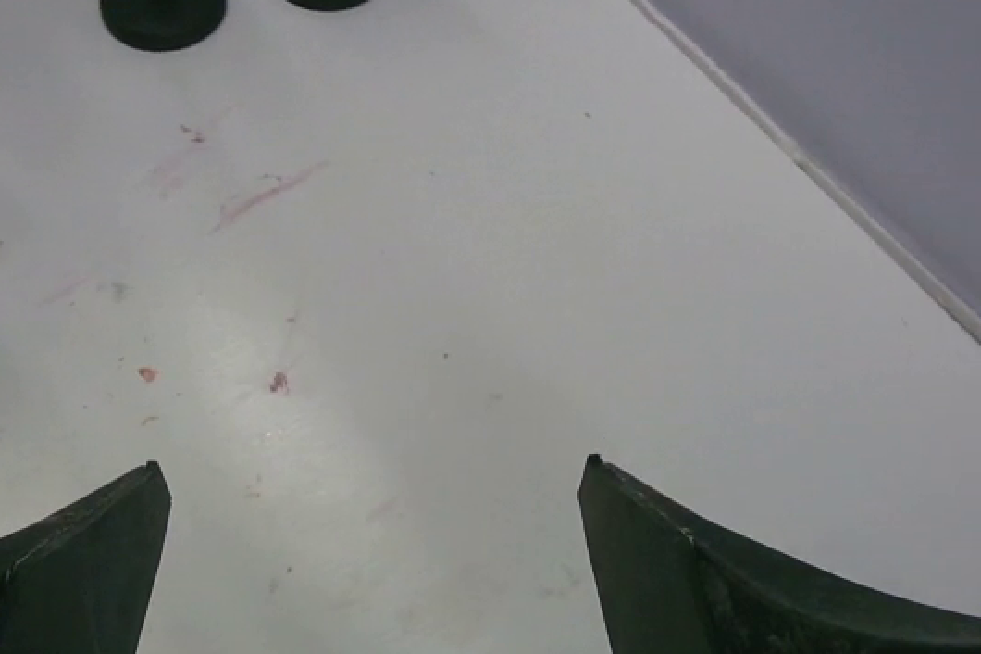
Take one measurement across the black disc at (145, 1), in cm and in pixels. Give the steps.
True span ≈ 10.8 cm
Edges: (100, 1), (224, 1)
Apparent span = 224 - 100 = 124 px
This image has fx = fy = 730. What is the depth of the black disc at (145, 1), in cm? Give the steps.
Distance from the camera = focal length · true span / apparent span = 730 · 10.8 / 124 = 63.6 cm
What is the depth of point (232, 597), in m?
0.455
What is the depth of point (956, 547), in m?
0.491
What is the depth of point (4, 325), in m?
0.521
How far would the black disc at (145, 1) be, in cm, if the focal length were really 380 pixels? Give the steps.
Distance from the camera = focal length · true span / apparent span = 380 · 10.8 / 124 = 33.1 cm
